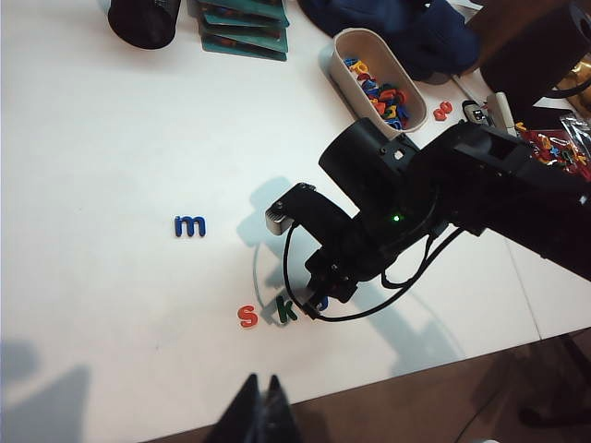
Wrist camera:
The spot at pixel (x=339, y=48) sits 26.3 inches from the camera.
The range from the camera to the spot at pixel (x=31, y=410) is 14.5 inches.
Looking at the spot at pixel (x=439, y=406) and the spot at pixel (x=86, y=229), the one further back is the spot at pixel (x=439, y=406).
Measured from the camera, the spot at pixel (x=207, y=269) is 18.8 inches away.
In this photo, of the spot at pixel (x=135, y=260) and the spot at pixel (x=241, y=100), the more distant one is the spot at pixel (x=241, y=100).
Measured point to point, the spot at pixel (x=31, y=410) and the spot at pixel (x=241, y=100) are 16.9 inches apart.
